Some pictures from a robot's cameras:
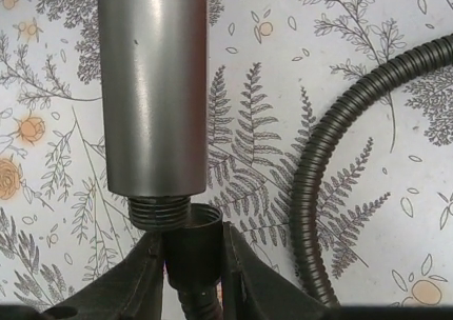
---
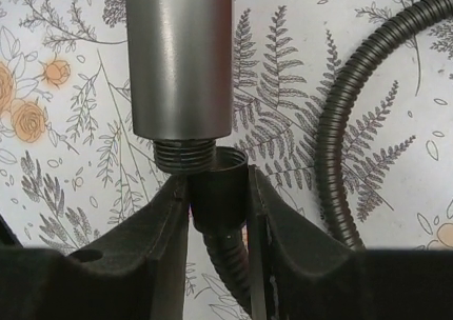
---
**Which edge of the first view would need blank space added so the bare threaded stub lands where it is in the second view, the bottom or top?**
bottom

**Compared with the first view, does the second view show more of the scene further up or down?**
down

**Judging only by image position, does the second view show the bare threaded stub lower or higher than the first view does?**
higher

